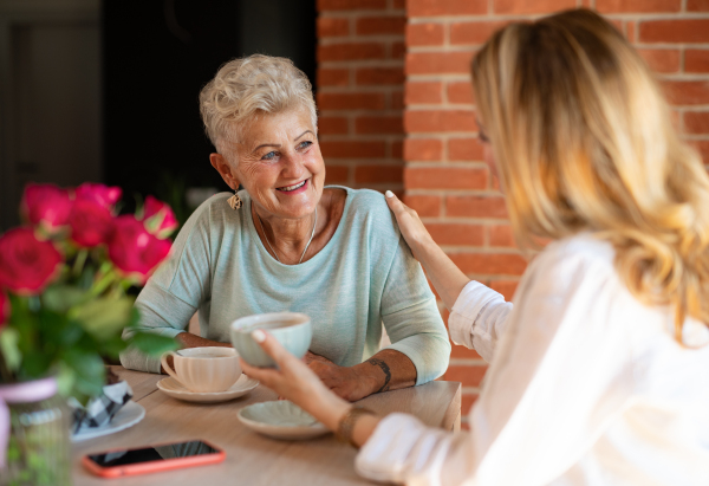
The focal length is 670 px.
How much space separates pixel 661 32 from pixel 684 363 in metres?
1.47

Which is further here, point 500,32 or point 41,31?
point 41,31

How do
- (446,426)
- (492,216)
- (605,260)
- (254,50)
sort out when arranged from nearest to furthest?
(605,260)
(446,426)
(492,216)
(254,50)

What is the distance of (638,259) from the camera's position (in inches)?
33.2

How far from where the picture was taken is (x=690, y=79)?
2.03m

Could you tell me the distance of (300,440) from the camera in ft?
3.28

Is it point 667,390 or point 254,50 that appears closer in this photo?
point 667,390

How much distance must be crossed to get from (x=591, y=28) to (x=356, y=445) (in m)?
0.65

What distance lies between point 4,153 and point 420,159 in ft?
12.8

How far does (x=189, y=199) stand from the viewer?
2.86m

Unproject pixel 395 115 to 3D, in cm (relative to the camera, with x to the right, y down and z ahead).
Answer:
(16, -51, 268)

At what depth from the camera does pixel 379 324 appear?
5.32 feet

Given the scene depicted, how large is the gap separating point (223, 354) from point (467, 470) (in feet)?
1.83

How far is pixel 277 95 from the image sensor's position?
1.47 m

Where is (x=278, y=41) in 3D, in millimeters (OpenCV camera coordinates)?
(-311, -819, 2734)

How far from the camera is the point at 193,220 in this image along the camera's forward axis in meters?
1.64

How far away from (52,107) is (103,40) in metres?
2.22

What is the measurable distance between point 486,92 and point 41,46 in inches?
191

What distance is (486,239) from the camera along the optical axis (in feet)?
7.02

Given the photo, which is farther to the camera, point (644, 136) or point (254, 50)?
point (254, 50)

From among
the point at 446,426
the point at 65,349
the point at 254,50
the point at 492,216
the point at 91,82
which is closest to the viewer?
the point at 65,349

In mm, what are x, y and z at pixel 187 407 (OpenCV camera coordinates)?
(-288, 283, 1154)

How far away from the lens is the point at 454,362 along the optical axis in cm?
221
